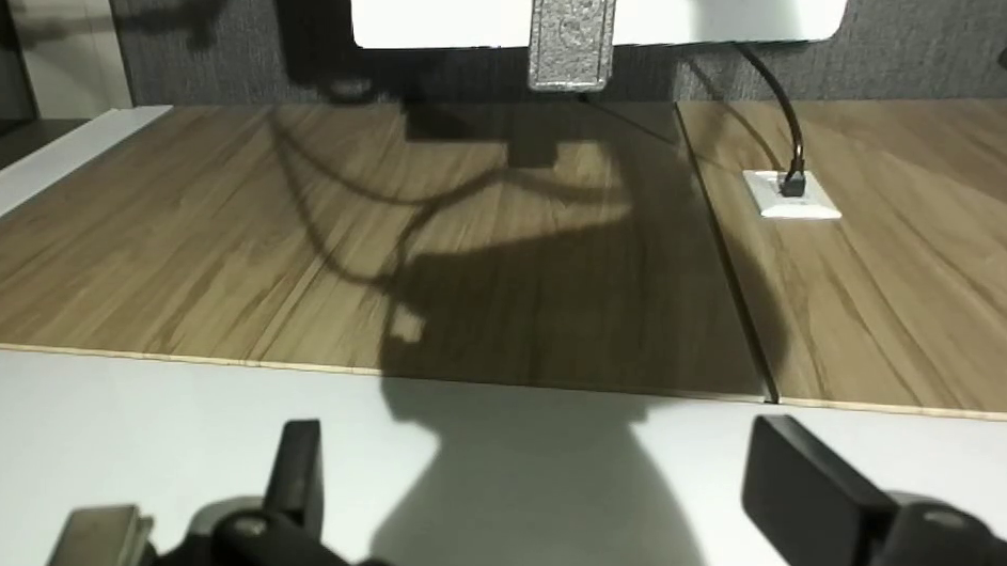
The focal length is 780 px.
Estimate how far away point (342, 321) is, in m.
0.77
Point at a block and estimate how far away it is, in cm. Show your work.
Location: (572, 37)
Opposite edges: (529, 35), (611, 39)
Span in pixels = √((611 − 529)² + (39 − 35)²) = 82 px
Real span ≈ 5.1 cm
Depth = focal length × real span / span in pixels = 780 × 5.1 / 82 = 48.5 cm
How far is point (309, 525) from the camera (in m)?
0.14
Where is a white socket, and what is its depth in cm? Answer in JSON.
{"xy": [793, 208], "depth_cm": 92.4}
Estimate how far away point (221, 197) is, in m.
1.10
